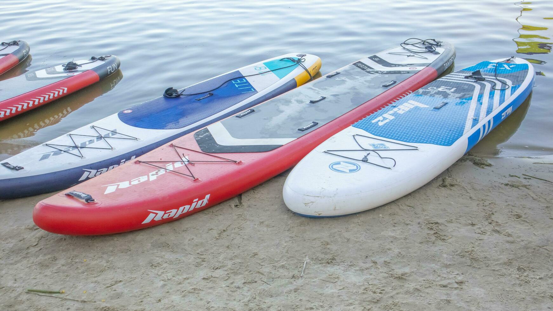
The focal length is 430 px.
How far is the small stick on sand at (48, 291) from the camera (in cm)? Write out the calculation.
Edge pixels: (26, 290), (64, 292)
Actual size ≈ 27.4 cm
Size in the image = sqrt((64 - 26)^2 + (292 - 290)^2) = 38 px
Depth = focal length * actual size / size in the image = 430 * 27.4 / 38 = 310.1 cm
